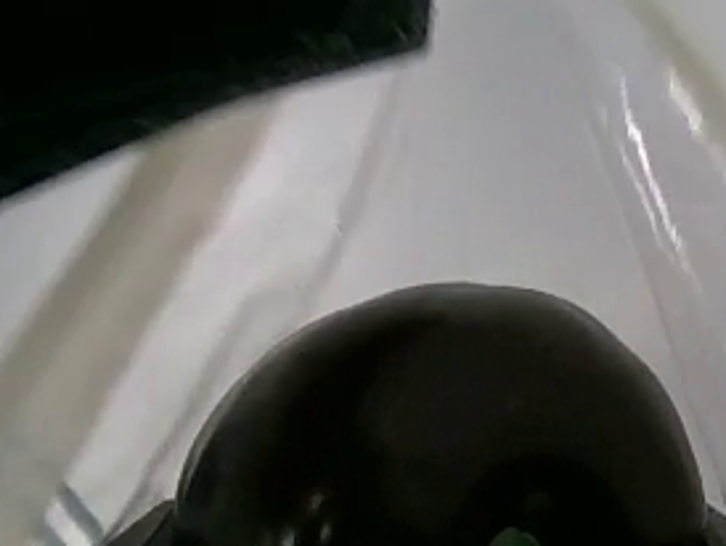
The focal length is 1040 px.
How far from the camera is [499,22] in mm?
359

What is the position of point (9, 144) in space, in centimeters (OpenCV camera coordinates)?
(-3.9, -1.4, 12.2)

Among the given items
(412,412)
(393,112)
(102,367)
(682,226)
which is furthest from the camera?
(102,367)

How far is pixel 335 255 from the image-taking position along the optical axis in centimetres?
37.2

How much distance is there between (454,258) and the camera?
0.356 meters

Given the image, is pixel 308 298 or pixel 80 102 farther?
pixel 308 298

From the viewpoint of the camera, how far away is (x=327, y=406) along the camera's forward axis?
11.3 centimetres

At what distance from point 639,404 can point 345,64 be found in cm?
5.7

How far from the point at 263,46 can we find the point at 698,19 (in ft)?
0.802

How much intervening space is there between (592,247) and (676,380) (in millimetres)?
51

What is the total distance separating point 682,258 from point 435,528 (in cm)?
24.3

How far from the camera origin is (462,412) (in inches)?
4.41

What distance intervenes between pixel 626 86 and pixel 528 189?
46 millimetres

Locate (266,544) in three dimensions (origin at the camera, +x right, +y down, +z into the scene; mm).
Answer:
(-10, 29, 109)

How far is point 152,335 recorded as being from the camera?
395mm

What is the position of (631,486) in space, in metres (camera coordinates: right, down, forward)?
(0.031, 0.024, 0.114)

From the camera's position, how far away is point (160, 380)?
1.286 ft

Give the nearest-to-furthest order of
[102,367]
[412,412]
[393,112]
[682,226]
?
1. [412,412]
2. [682,226]
3. [393,112]
4. [102,367]

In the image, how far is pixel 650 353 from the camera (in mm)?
329

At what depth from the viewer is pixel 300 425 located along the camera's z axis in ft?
0.369

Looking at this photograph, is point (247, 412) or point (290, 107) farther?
point (290, 107)

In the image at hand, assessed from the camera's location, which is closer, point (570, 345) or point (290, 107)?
point (570, 345)

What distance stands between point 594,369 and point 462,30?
0.855 ft
